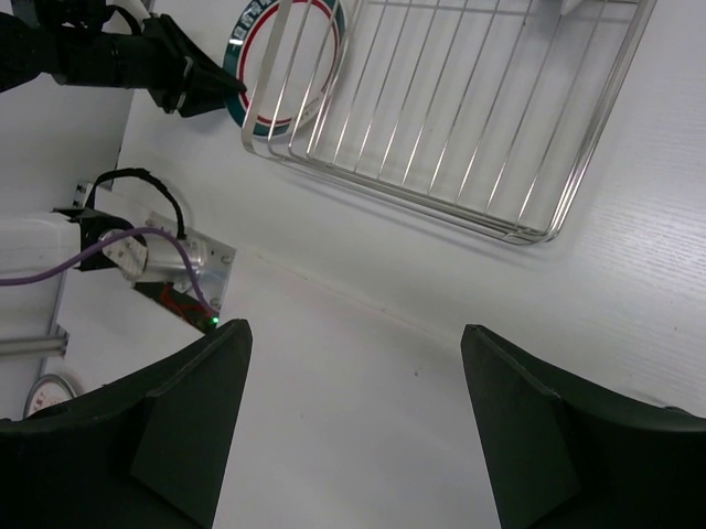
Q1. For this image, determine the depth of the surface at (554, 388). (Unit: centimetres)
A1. 8.8

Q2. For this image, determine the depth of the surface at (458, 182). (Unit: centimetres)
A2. 42.5

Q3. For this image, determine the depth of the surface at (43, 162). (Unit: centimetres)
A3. 75.5

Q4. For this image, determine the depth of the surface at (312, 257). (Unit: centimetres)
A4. 51.2

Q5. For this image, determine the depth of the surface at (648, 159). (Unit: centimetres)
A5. 34.6

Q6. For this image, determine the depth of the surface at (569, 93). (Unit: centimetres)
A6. 37.4

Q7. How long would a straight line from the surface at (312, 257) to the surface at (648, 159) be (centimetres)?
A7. 34.1

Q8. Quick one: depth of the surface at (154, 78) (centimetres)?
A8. 49.6

